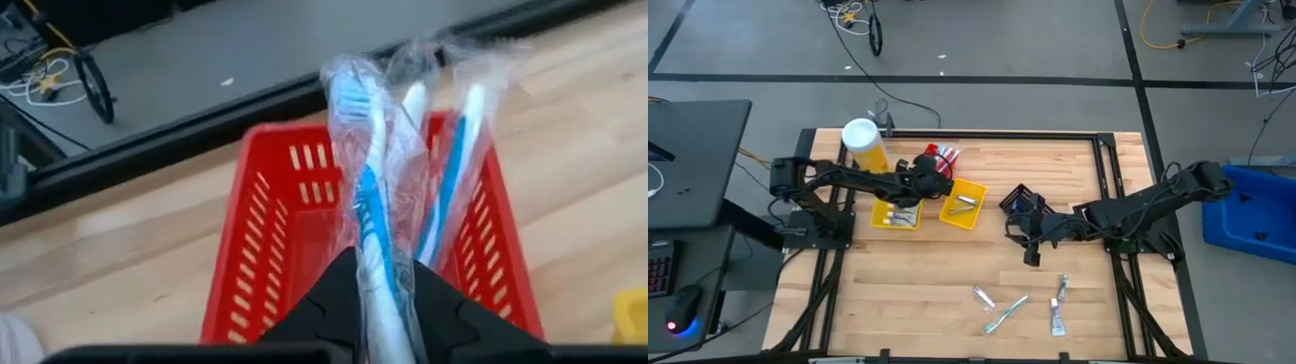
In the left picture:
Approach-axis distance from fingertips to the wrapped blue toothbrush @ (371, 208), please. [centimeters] 1.0 cm
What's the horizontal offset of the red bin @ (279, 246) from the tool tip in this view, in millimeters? left 40 mm
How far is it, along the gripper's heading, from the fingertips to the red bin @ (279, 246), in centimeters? 8.6 cm
